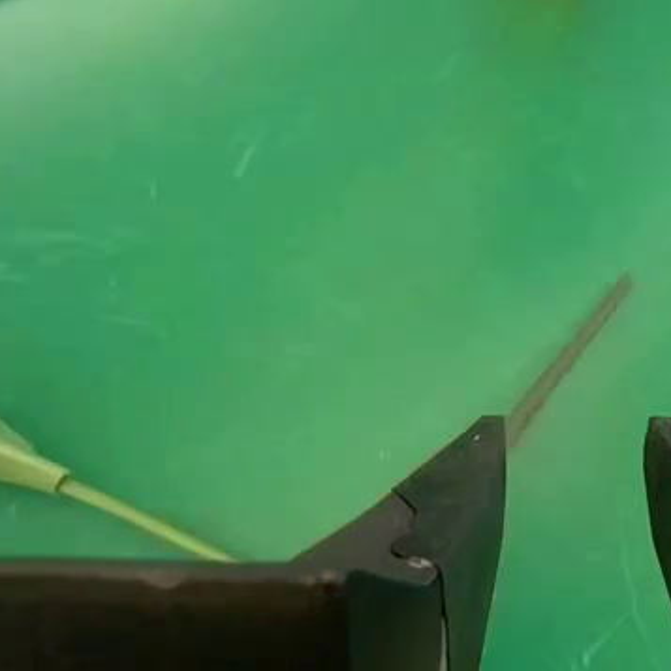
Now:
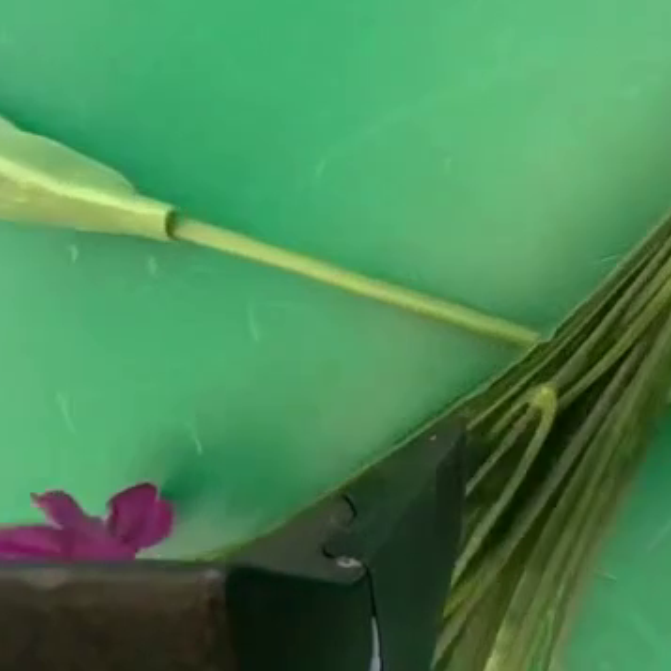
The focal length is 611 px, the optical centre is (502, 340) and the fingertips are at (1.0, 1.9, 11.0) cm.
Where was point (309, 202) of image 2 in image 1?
[167, 483]
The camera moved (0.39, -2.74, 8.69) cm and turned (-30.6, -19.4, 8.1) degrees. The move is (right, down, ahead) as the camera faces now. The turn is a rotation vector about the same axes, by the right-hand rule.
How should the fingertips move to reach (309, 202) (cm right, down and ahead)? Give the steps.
Match in image 1: (167, 483)
Lens distortion: small
Without the rotation = (167, 483) rotated by (30.6, 19.4, -8.1) degrees = (402, 177)
Parallax in x = 402 - 309 = 93 px
Pixels from centre = 402 - 502 = -100 px
Depth = (focal length * move right - pixels from centre * move ahead) / parallax = (611 * 0.39 - (-100) * 8.69) / 93 = (238.29 - (-869)) / 93 = 1107.29 / 93 = 11.9 cm
Right of the camera = (x - centre x) * depth / focal length = (309 - 502) * 11.9 / 611 = -3.8 cm
Down from the camera = (y - centre y) * depth / focal length = (202 - 340) * 11.9 / 611 = -2.7 cm
From the fingertips = (right, down, depth) - fingertips = (-3.8, -2.7, 11.9) - (1.0, 1.9, 11.0) = (-4.8, -4.6, 0.9) cm
Between the fingers? no
